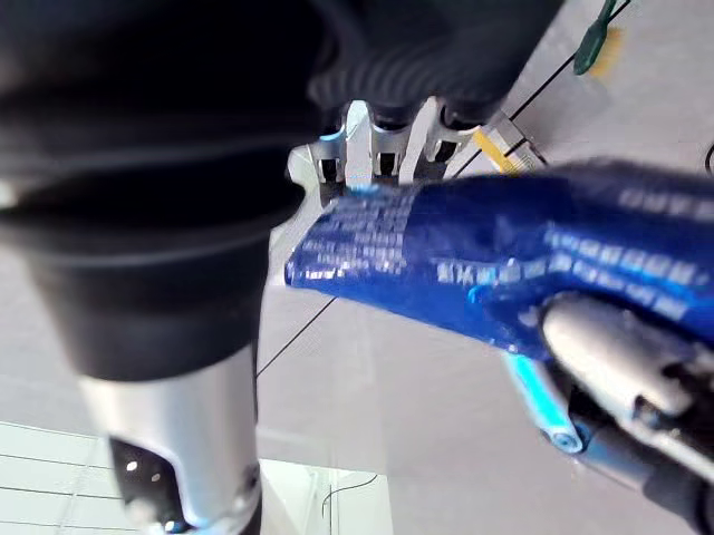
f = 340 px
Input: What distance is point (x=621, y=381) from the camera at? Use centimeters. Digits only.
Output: 9
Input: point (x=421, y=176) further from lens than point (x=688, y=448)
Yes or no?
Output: yes
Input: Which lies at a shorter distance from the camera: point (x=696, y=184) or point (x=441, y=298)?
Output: point (x=696, y=184)
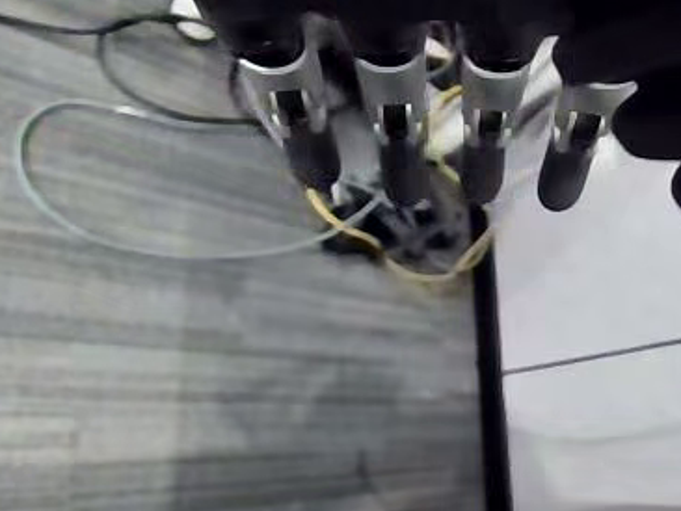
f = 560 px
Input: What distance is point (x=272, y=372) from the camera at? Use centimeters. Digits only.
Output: 72
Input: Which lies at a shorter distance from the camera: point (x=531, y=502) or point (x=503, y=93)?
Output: point (x=503, y=93)
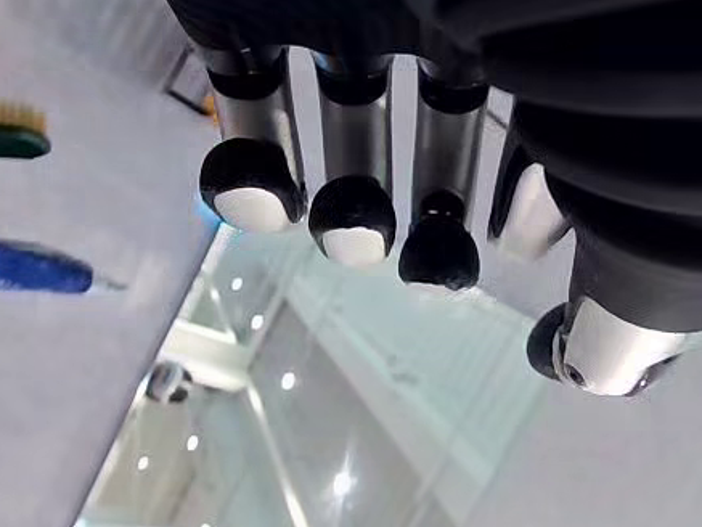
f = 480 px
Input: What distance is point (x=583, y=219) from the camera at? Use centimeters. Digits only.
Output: 7
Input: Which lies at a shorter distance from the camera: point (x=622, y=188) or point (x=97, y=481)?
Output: point (x=622, y=188)
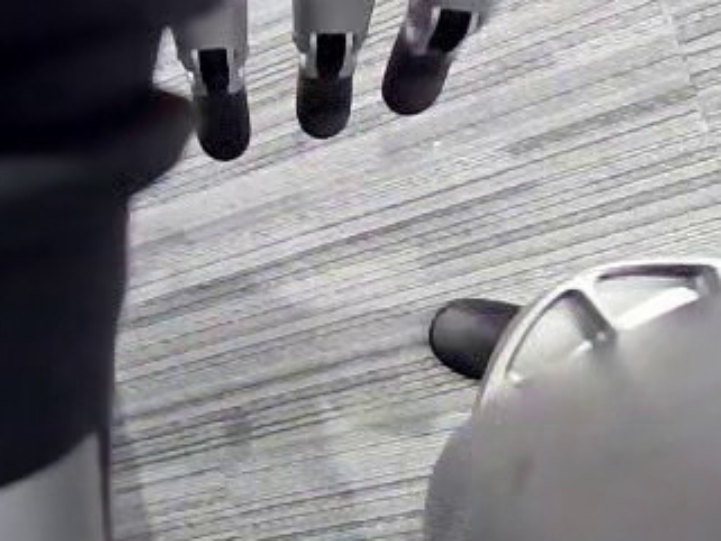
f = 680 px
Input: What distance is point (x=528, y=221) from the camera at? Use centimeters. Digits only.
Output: 67
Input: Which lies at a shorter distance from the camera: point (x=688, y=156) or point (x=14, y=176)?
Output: point (x=14, y=176)
